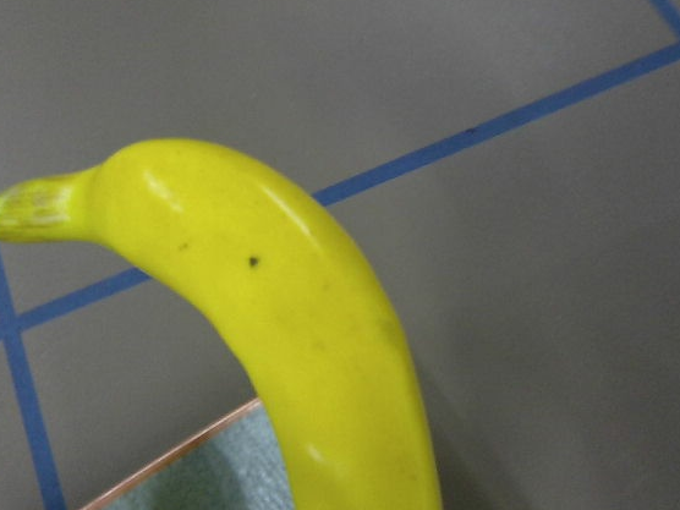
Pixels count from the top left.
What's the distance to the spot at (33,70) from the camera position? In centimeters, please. 28.9
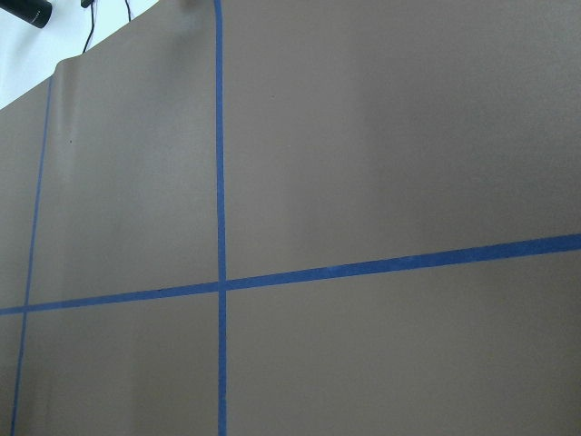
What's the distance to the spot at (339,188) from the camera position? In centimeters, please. 36.7
